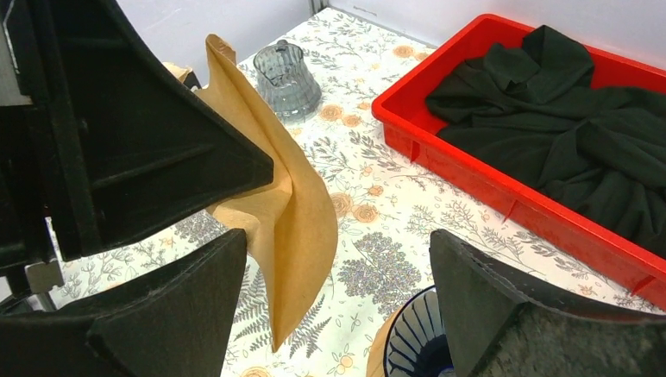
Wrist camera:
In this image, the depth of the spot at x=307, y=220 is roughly 16.2 cm.
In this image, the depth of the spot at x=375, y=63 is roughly 67.8 cm.
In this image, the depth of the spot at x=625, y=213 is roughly 37.2 cm.
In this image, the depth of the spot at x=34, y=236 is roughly 9.6 cm.
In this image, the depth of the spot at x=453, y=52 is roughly 56.7 cm.
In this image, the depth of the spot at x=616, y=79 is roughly 50.6 cm.
